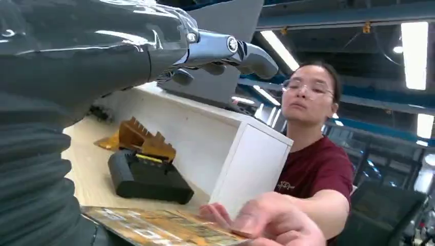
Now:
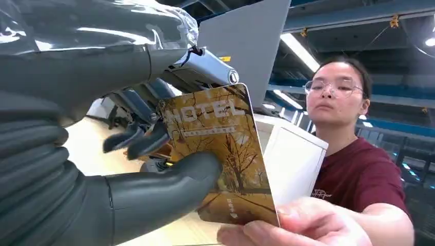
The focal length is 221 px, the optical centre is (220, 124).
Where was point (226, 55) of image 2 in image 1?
hidden
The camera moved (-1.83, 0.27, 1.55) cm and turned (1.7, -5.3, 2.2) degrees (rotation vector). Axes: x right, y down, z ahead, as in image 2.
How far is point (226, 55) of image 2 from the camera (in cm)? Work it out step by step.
In image 1: hidden, so can't triangulate
Estimated depth: about 56.2 cm
